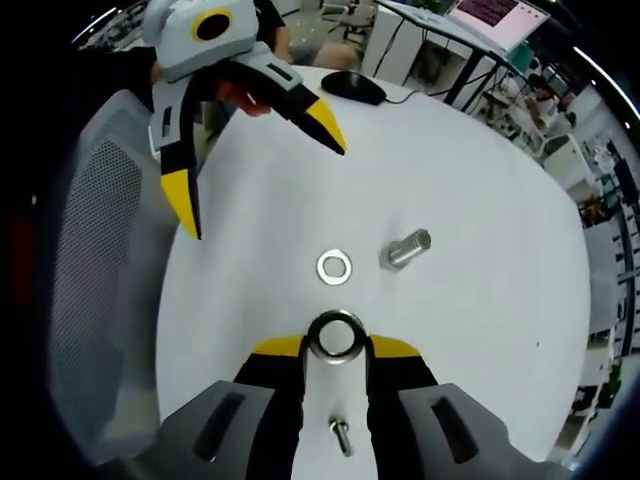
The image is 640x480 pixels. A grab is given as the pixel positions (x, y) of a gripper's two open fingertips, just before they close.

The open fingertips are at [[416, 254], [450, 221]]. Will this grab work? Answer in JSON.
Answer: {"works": false, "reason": "finger_hits_object"}

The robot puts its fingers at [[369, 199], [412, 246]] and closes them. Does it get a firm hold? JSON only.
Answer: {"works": false, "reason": "finger_hits_object"}

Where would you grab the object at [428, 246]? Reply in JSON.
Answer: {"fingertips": [[386, 241], [425, 257]]}

